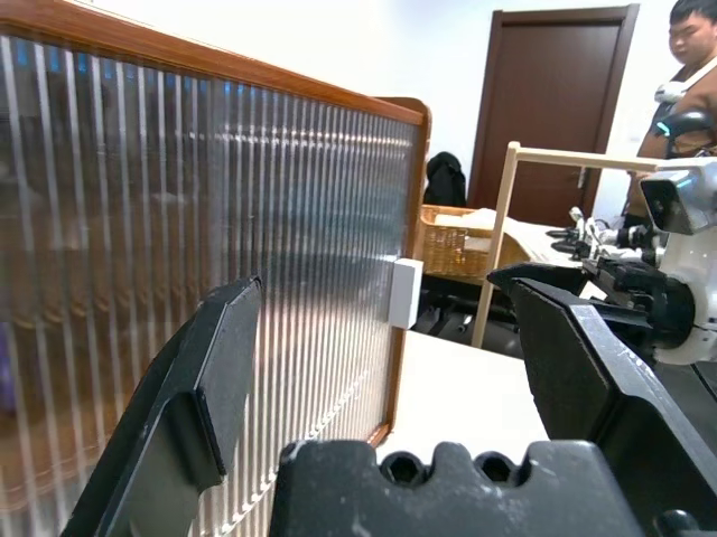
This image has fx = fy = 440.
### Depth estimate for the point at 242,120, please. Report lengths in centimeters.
It's roughly 21.9cm from the lens.

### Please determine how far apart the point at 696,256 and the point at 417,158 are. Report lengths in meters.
About 0.223m apart.

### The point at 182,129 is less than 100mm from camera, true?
No.

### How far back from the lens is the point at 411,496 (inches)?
2.2in or so.

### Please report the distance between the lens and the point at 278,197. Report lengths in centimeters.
Its depth is about 24.9cm.

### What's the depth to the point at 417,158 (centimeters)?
About 40.2cm from the camera.

